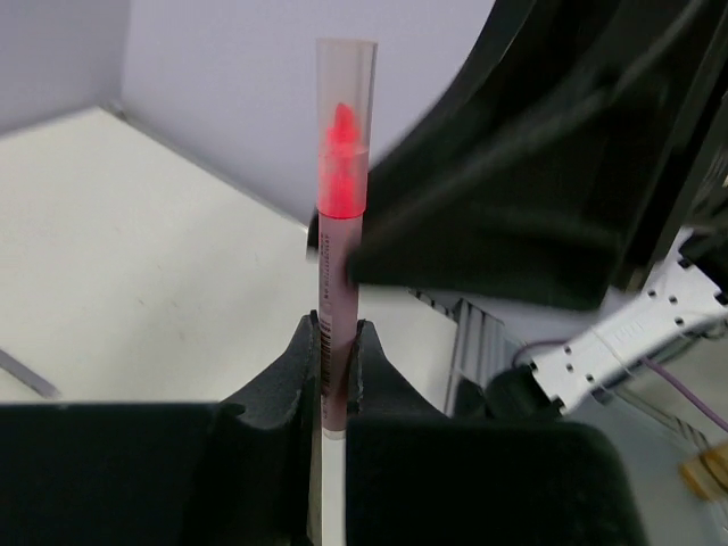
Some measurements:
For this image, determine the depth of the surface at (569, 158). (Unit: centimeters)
12.5

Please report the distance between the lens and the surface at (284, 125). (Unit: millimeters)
725

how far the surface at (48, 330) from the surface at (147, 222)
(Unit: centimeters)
20.6

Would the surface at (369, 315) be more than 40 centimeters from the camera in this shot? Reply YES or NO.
YES

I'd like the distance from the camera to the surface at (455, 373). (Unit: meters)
0.673

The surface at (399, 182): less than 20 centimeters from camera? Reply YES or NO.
YES

